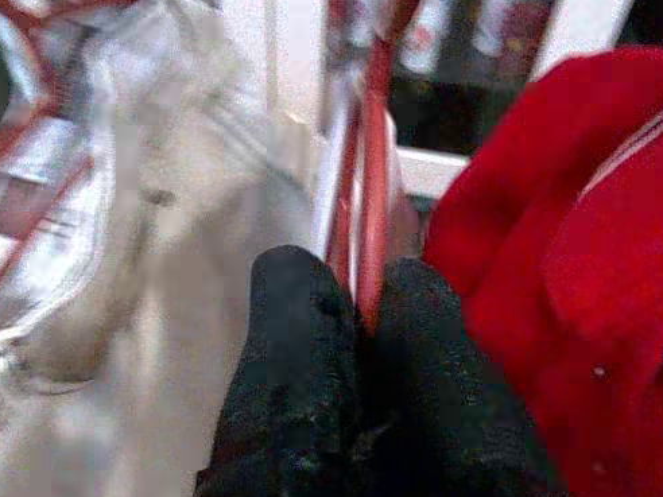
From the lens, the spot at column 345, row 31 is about 66 centimetres away.
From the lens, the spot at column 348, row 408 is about 6 centimetres away.
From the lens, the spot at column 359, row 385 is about 7 centimetres away.
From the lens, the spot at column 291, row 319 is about 7 centimetres away.
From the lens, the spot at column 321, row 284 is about 8 centimetres away.
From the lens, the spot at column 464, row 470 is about 6 centimetres away.
